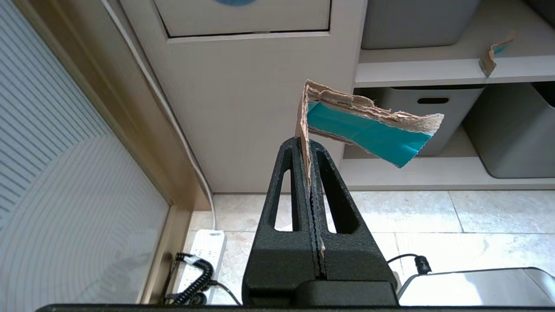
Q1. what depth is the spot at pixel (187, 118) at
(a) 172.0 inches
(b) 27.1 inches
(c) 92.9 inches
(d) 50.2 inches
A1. b

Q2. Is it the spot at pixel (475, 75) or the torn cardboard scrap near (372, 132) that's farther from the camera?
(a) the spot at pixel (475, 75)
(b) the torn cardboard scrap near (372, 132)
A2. a

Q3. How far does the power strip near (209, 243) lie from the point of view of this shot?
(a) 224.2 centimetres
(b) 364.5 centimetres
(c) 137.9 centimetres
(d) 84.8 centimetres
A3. d

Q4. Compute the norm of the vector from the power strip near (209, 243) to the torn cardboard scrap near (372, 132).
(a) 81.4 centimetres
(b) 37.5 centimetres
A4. a

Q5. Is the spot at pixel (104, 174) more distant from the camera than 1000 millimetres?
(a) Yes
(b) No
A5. b

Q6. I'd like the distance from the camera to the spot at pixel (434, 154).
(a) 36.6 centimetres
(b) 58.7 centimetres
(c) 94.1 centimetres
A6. c

